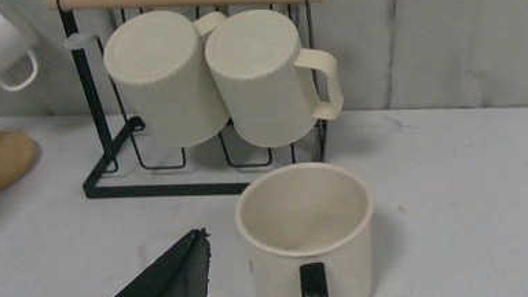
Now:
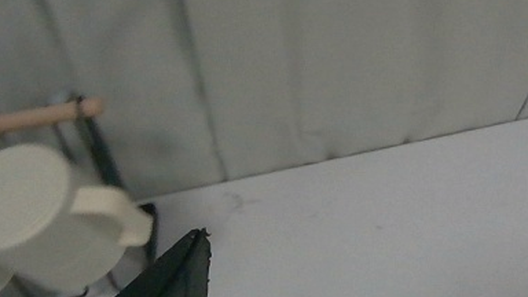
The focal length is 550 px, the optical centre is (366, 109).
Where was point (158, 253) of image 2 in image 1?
[327, 151]
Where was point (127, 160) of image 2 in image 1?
hidden
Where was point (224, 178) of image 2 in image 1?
[387, 105]
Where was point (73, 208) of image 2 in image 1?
[296, 61]
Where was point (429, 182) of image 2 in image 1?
out of view
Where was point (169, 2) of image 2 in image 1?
out of view
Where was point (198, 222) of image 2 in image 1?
[362, 135]
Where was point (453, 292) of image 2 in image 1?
out of view
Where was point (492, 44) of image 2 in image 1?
out of view
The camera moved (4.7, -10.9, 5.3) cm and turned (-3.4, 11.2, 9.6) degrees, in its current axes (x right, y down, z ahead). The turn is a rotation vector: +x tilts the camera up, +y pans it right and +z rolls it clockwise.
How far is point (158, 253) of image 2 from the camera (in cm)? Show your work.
Same point in image 1: (327, 151)
Lens distortion: small
With the camera's turn undone = (327, 151) rotated by (3.4, -11.2, -9.6) degrees = (222, 134)
Parallax in y = 134 − 253 = -119 px
Pixels from centre = 134 − 109 = 25 px
Depth = (focal length × move down − pixels from centre × move ahead) / parallax = (550 × (-10.9) − 25 × 5.3) / (-119) = (-5995 − 132.5) / (-119) = -6127.5 / (-119) = 51.5 cm
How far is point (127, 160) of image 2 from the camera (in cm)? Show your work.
Same point in image 1: hidden, so can't triangulate
Estimated depth ≈ 52.2 cm
